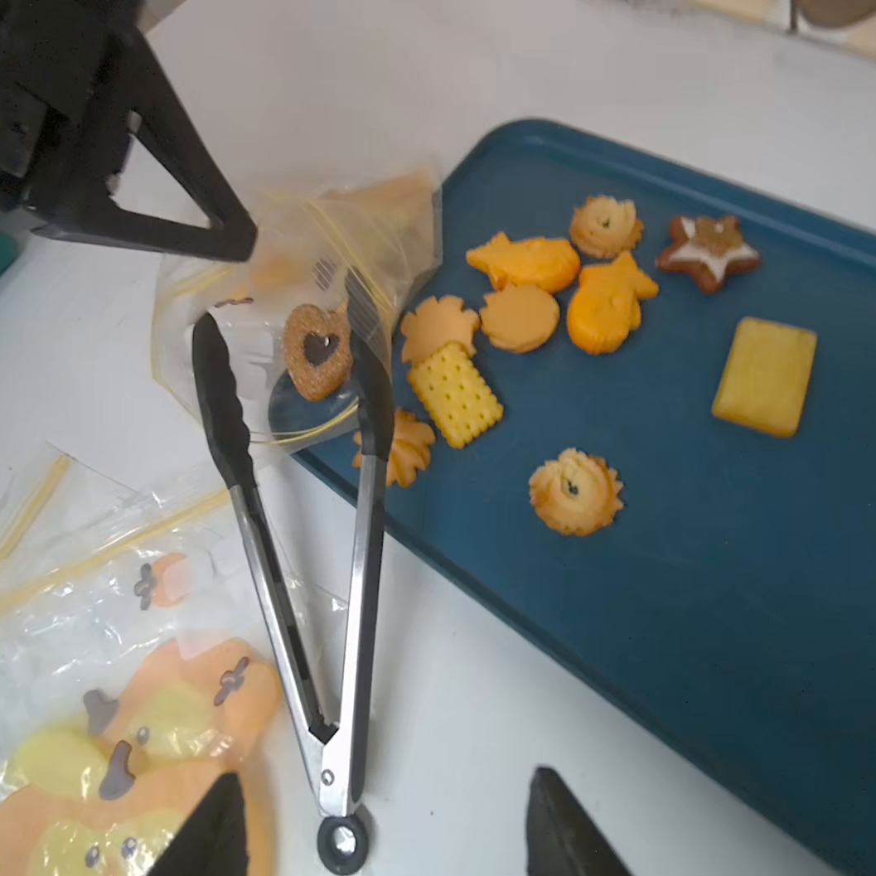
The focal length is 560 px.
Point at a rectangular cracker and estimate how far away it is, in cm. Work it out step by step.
Position in the image: (460, 402)
Endpoints: (430, 356), (481, 434)
Size in pixels = sqrt((481 - 430)**2 + (434 - 356)**2) = 93 px
Physical size ~ 4.9 cm
Depth = focal length * physical size / size in pixels = 560 * 4.9 / 93 = 29.5 cm
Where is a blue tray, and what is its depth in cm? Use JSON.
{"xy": [863, 606], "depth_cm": 24.0}
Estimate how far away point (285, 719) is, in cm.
26.7
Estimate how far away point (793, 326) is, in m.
0.296
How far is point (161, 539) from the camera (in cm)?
31.7
